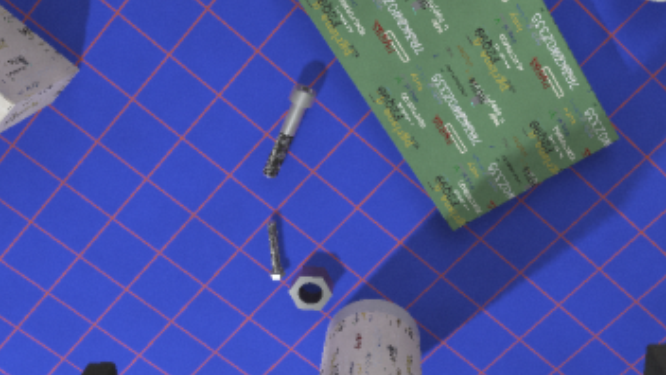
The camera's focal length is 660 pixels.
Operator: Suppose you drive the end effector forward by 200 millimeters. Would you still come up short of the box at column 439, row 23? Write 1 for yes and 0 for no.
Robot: 1
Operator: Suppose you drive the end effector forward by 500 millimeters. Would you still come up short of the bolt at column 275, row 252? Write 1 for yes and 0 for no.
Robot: 0
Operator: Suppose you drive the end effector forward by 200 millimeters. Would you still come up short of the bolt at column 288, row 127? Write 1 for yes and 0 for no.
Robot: 1
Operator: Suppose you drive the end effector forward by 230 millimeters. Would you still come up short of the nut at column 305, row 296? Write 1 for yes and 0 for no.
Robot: 1
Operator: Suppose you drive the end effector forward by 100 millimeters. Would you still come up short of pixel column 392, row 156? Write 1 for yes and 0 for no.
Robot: 1
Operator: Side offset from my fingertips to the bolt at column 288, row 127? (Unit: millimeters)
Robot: 62 millimeters left
